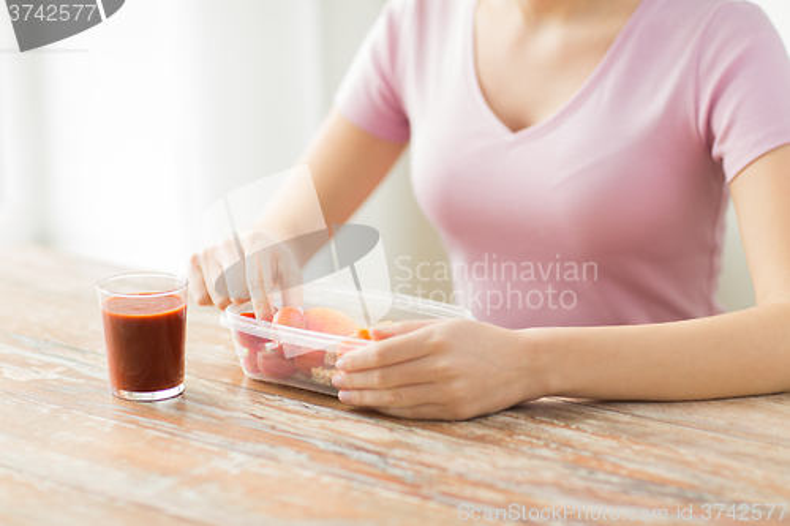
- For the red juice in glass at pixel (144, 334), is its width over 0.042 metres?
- yes
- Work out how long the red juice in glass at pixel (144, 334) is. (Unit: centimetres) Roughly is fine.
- 9 centimetres
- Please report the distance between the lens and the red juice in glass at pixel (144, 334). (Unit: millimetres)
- 826 millimetres
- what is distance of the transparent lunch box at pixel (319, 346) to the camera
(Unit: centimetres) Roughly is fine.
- 83 centimetres
